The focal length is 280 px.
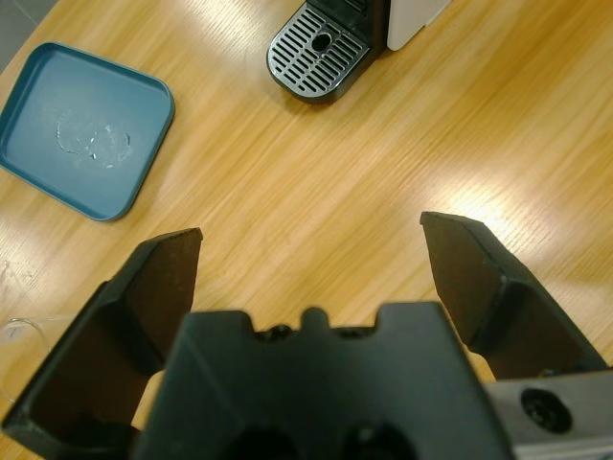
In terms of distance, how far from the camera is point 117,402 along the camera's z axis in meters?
0.072

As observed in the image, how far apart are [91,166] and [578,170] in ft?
1.622

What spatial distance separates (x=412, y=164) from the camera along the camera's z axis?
26.9 centimetres

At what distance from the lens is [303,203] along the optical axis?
0.932 ft

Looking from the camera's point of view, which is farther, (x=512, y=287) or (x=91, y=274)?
(x=91, y=274)

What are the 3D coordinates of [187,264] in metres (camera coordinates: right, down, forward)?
(-0.047, 0.006, 0.107)

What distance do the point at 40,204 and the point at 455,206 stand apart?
0.465 metres

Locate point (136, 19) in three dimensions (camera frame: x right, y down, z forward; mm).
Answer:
(-212, -275, 333)

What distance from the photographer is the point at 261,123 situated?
297mm

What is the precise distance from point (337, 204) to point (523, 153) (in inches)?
6.74

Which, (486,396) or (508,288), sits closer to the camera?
(486,396)

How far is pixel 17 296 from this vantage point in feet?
1.094

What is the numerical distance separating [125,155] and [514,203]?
40.0 cm

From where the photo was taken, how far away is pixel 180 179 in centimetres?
30.8

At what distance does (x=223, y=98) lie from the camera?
1.006 ft

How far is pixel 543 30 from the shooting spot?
25.6 cm

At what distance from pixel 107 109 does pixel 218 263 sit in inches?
8.96

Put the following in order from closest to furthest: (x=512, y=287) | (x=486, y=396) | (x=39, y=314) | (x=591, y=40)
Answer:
(x=486, y=396), (x=512, y=287), (x=591, y=40), (x=39, y=314)

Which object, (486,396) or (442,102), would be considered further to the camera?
(442,102)

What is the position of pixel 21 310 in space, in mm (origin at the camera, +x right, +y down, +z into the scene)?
(-349, 75, 331)

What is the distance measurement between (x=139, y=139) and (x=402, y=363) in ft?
1.213

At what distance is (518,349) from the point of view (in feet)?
0.243

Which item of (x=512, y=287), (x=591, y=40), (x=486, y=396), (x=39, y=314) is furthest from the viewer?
(x=39, y=314)
